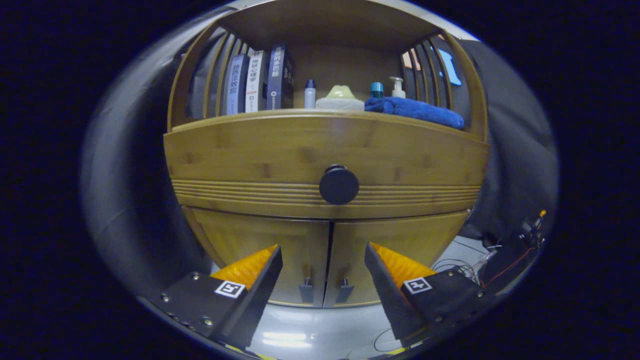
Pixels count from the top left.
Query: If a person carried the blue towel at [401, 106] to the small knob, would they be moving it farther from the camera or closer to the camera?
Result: Closer
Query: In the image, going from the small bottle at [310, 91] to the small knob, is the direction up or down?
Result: Down
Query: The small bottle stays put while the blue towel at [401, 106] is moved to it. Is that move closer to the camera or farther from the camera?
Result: Farther
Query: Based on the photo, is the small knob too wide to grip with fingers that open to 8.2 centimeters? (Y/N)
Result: N
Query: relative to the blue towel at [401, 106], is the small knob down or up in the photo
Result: Down
